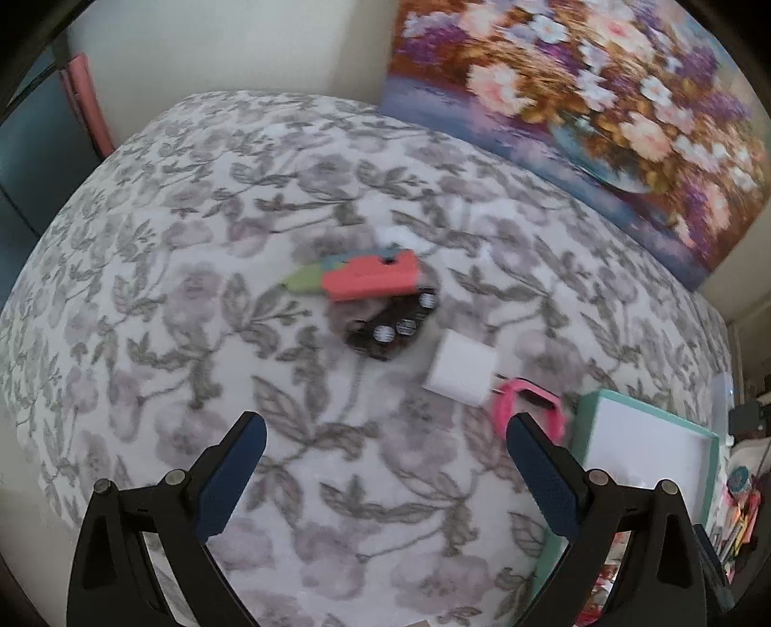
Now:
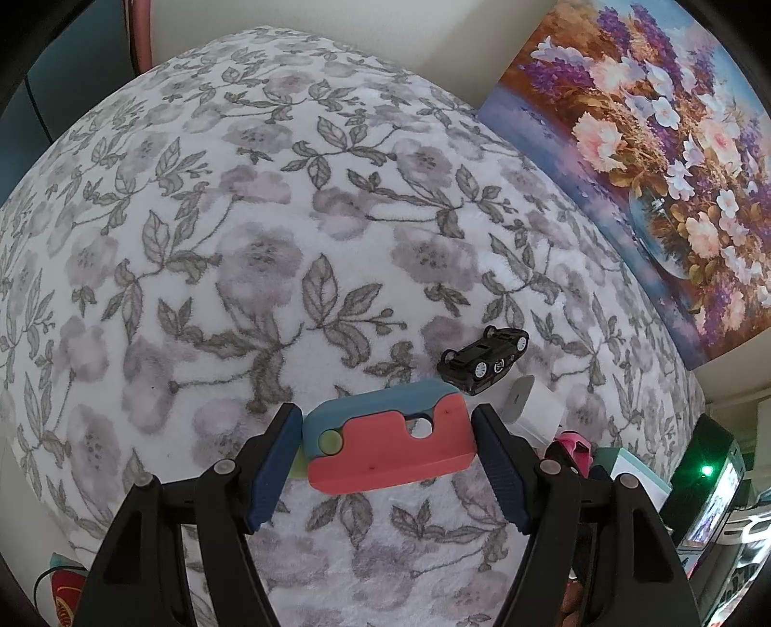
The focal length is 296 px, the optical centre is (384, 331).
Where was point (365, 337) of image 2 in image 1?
[274, 330]
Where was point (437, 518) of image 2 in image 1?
[372, 495]
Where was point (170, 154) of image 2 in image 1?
[126, 229]
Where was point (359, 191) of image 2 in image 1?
[264, 213]
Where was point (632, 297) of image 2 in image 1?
[591, 229]
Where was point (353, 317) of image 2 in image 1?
[262, 316]
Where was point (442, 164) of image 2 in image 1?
[341, 166]
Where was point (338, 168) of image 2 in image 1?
[248, 200]
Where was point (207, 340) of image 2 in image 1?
[159, 360]
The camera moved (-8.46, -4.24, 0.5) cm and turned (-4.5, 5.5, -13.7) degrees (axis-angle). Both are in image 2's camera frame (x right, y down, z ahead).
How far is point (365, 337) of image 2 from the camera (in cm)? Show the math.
In image 1: (274, 330)
Lens distortion: small
Corrected for the turn = (274, 330) rotated by (4.5, -5.5, 13.7) degrees = (246, 276)
Parallax in x = 246 − 365 = -119 px
Pixels from centre = 246 − 384 = -138 px
Depth = (focal length × move right − pixels from centre × move ahead) ÷ parallax = (296 × (-8.46) − (-138) × 0.5) ÷ (-119) = (-2504.16 − (-69)) ÷ (-119) = -2435.16 ÷ (-119) = 20.5 cm
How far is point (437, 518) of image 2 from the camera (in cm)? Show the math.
In image 1: (372, 495)
Lens distortion: too large to triangulate
Depth ≈ 17.2 cm
